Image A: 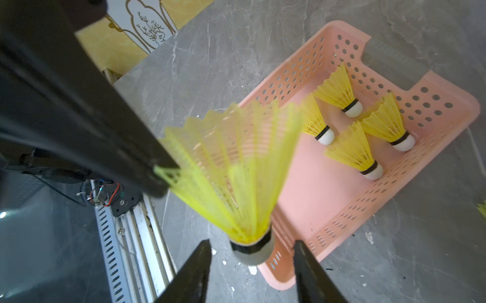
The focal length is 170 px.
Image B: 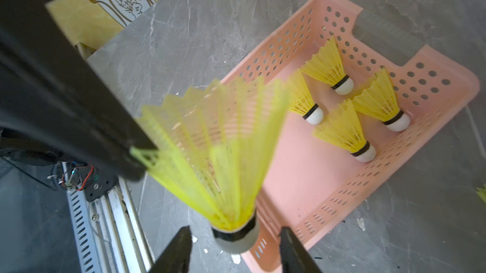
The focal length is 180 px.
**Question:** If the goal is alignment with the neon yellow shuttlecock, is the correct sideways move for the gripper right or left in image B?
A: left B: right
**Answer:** B

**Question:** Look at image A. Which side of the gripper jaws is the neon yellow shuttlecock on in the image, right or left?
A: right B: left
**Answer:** A

